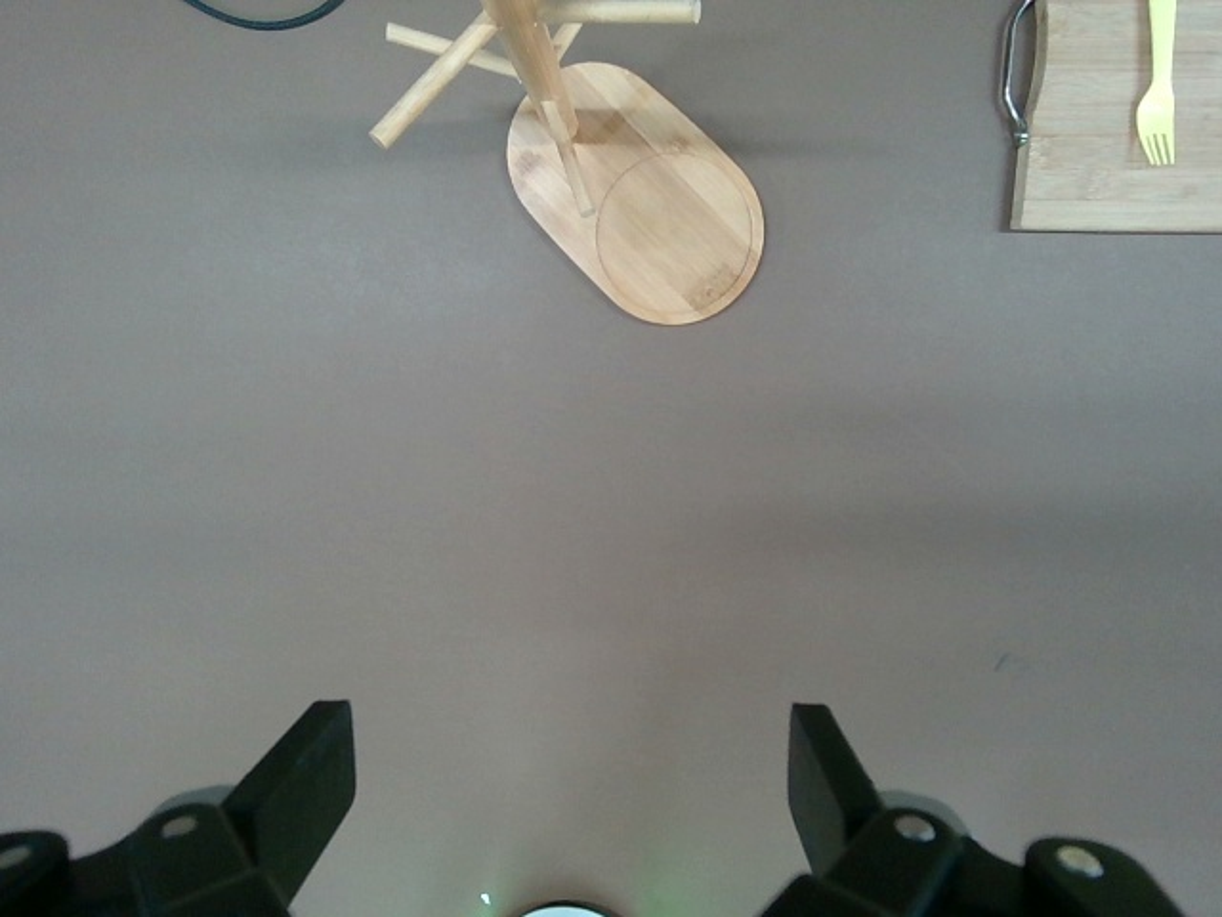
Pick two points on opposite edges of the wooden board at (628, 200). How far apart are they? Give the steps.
Physical size ≈ 13.5 cm
Opposite edges: (571, 258), (699, 130)
Size in the image = sqrt((699 - 571)^2 + (258 - 130)^2) = 181 px
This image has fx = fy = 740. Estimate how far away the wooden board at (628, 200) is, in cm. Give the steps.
Distance from the camera = focal length * physical size / size in the image = 740 * 13.5 / 181 = 55.2 cm
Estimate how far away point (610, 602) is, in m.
0.64
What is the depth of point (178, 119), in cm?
57.3
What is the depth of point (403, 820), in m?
0.69
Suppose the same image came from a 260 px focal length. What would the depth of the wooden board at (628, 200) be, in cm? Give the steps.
Distance from the camera = focal length * physical size / size in the image = 260 * 13.5 / 181 = 19.4 cm
